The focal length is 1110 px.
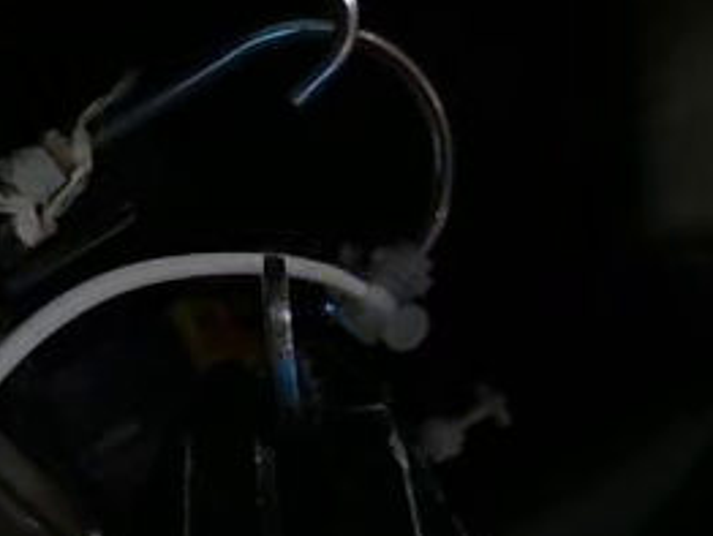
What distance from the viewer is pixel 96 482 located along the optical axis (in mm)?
710

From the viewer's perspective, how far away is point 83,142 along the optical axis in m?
0.57

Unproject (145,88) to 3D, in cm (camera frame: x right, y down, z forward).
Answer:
(-11.3, -9.7, 58.6)

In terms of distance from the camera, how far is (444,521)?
0.275ft

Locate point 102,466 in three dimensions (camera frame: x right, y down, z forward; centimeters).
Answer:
(-16.7, 13.0, 71.5)

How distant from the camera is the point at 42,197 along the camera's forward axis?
1.870 feet

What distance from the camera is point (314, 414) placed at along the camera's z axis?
0.09 m

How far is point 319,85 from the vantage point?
0.41m

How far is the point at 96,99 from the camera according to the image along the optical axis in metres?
0.60

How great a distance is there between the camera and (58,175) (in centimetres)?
57.1

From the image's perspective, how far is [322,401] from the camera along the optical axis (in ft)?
0.30

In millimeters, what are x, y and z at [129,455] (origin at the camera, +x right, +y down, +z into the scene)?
(-150, 123, 723)
